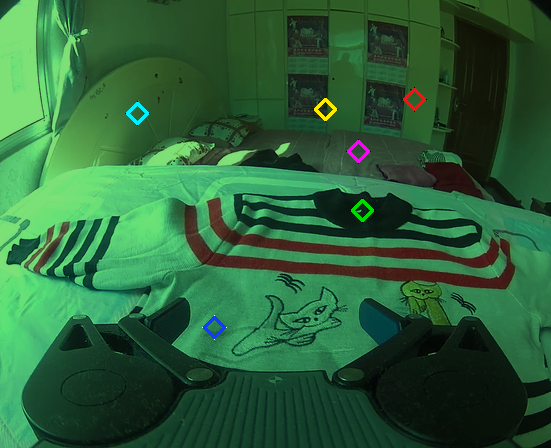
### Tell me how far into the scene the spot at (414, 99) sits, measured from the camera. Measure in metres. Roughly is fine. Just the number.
1.94

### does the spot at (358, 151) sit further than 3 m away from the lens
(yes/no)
no

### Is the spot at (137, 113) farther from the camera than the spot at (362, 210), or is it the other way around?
spot at (137, 113)

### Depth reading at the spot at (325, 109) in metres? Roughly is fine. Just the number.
2.23

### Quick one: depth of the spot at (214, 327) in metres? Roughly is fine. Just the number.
0.21

